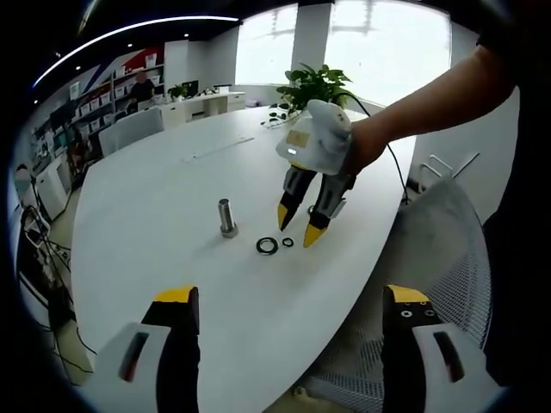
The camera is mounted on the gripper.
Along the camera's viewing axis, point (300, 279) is 24.4 cm out.
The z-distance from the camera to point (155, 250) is 25.0 cm.
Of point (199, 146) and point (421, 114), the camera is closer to point (421, 114).
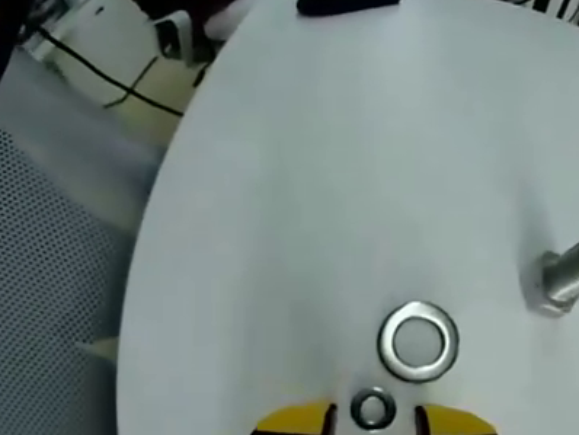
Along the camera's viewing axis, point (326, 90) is 19.8 cm out.
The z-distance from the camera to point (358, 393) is 10.8 cm.
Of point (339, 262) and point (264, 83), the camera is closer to point (339, 262).
